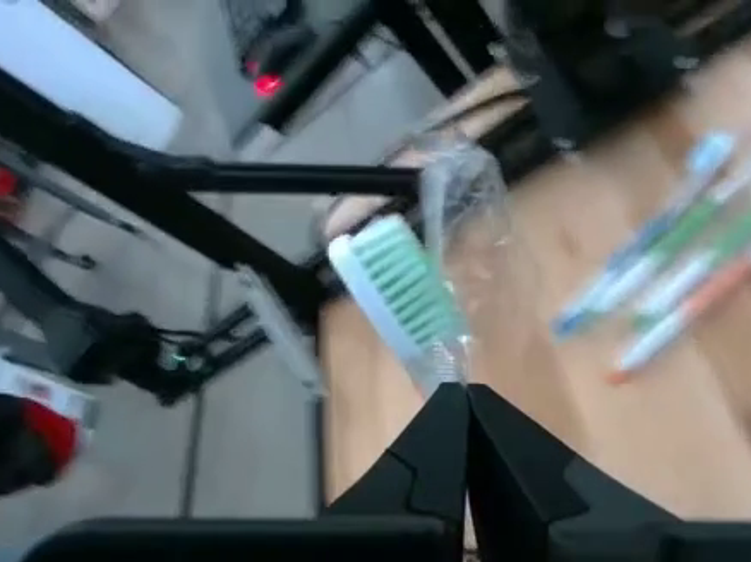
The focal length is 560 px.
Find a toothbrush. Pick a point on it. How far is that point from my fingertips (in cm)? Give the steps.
Where the fingertips would meet: at (466, 405), depth ≈ 10.9 cm
Toothbrush: at (710, 155), depth ≈ 39.5 cm
Ahead = object depth − fingertip depth = 39.5 − 10.9 = 28.6 cm
Right of the fingertips ≈ 20.3 cm
Down from the fingertips ≈ -13.0 cm
Total distance = √(ahead² + right² + down²) = √(28.6² + 20.3² + (-13.0)²) = 37.4 cm
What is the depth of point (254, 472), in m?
1.832
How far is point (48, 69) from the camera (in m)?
3.490
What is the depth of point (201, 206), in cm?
49.5
